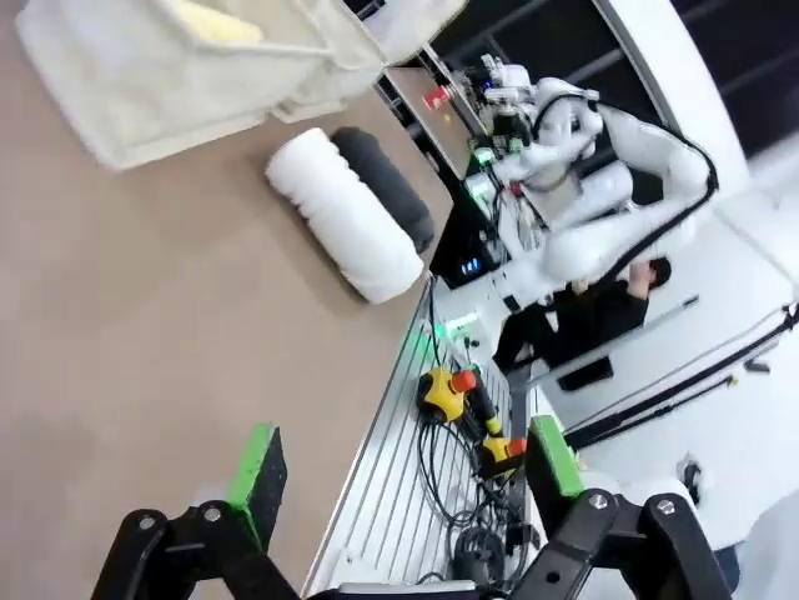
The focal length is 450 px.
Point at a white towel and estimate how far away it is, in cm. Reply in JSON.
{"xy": [358, 234], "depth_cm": 47.8}
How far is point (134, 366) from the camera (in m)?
0.256
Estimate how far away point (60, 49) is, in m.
0.248
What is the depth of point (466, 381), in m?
0.809
